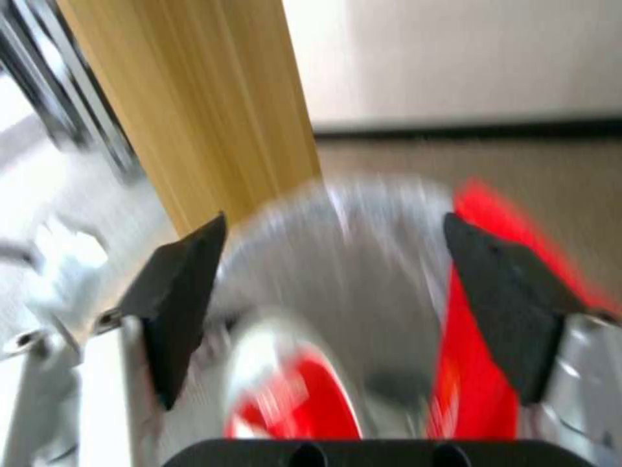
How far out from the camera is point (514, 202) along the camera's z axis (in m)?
0.739

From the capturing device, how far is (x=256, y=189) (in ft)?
1.950

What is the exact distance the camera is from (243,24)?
20.86 inches
